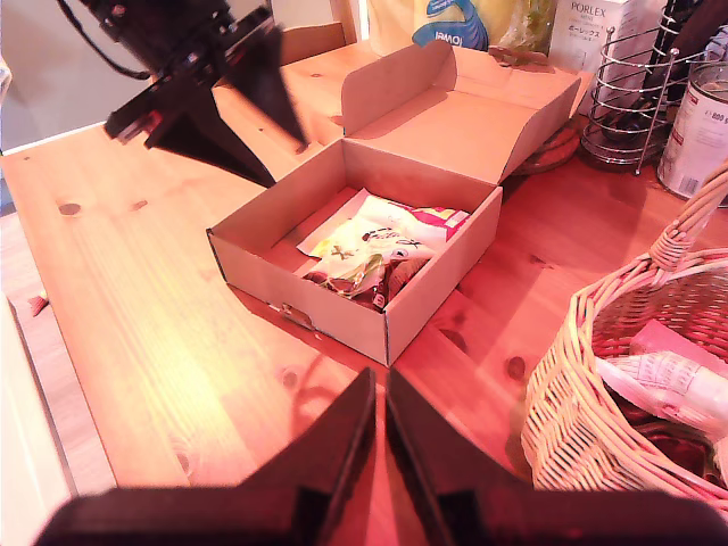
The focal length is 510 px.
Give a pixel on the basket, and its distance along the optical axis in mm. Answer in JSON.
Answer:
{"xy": [581, 399], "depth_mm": 254}

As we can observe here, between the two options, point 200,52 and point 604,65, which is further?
point 604,65

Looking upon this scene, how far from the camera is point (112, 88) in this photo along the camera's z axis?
72.52 inches

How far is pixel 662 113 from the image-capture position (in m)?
0.581

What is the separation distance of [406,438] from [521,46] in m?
0.687

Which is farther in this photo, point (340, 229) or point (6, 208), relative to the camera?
point (6, 208)

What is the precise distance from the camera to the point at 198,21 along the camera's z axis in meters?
0.326

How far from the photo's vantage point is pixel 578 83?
573 millimetres

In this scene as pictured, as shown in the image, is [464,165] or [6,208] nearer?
[464,165]

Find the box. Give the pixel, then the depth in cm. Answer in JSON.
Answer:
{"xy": [296, 284], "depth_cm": 42.0}

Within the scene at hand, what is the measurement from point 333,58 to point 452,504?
3.123 feet

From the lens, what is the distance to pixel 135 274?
1.728 feet

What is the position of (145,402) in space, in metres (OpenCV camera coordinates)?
(-0.182, 0.101, 0.414)

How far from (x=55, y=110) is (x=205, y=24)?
182.6 centimetres

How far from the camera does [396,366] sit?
428mm

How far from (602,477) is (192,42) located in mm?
338

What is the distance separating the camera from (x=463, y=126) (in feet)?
1.960

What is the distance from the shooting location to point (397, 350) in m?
0.420

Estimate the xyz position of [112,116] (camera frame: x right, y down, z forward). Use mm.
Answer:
(-149, -91, 296)
